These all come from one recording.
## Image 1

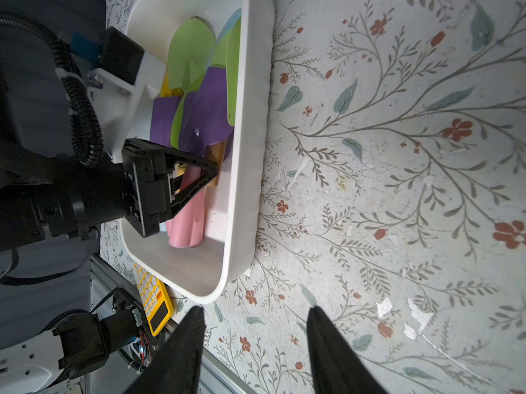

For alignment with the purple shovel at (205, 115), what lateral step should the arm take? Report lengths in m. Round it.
0.06m left.
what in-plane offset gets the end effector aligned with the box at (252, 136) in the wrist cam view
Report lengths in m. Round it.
0.01m left, 0.04m up.
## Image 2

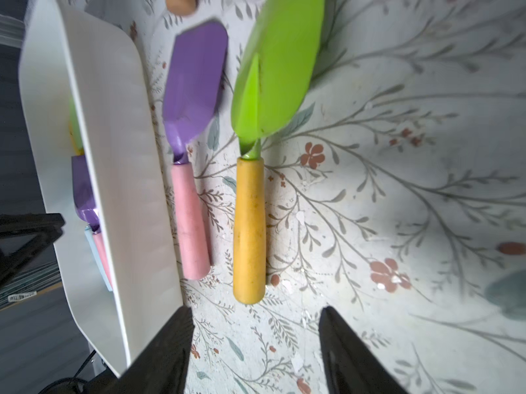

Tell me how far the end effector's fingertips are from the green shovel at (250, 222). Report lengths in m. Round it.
0.06m.
